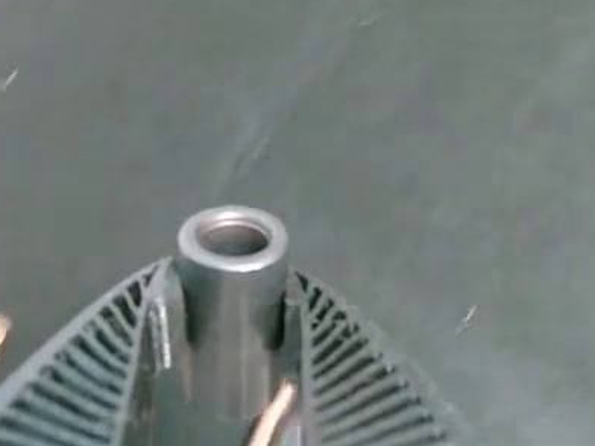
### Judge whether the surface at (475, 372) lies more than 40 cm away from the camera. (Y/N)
N

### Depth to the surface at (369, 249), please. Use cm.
27.3

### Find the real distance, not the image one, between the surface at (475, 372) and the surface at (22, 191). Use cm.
21.7

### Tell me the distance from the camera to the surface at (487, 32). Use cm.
27.1

